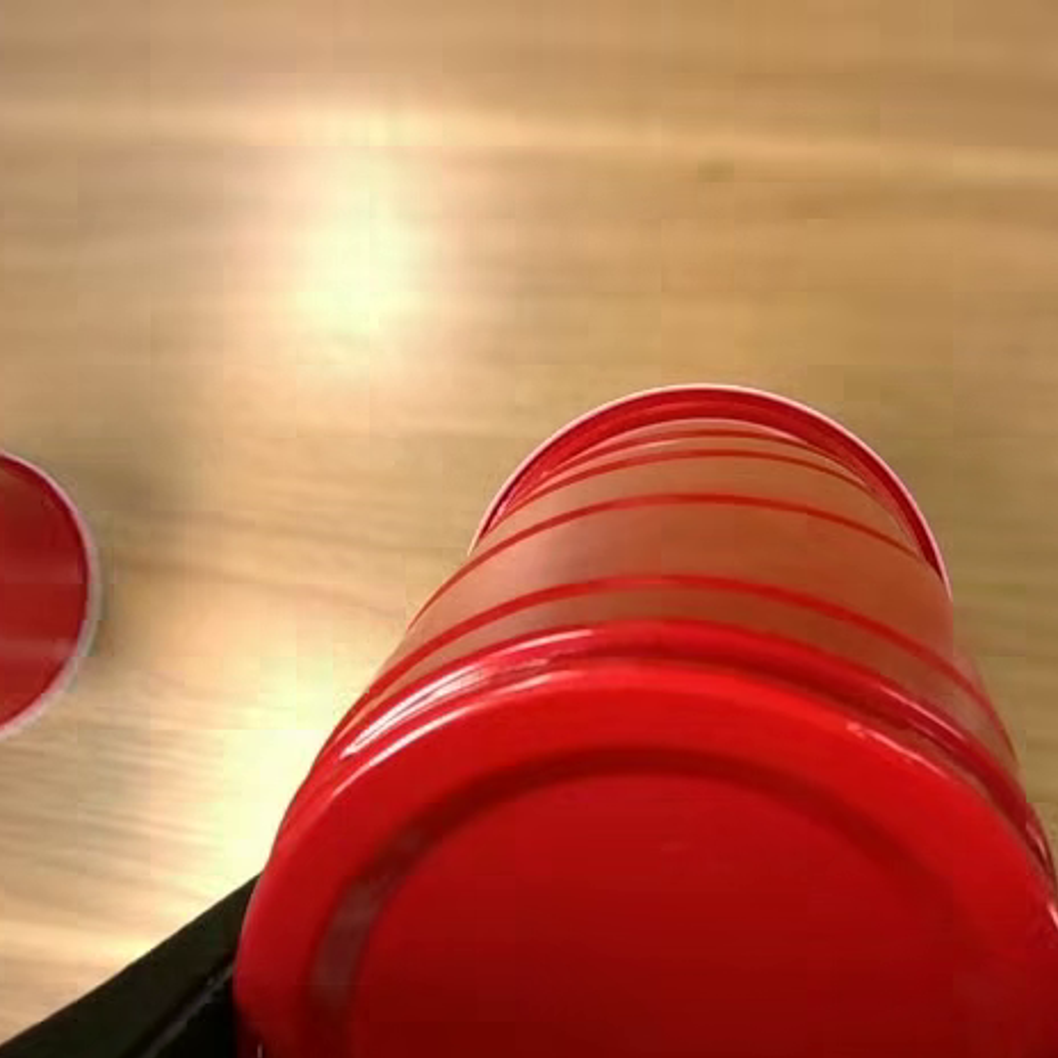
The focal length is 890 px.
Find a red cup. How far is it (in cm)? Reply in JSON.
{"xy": [14, 591], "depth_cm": 26.1}
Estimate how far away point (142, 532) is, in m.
0.287
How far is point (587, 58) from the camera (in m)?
0.291
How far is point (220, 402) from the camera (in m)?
0.289
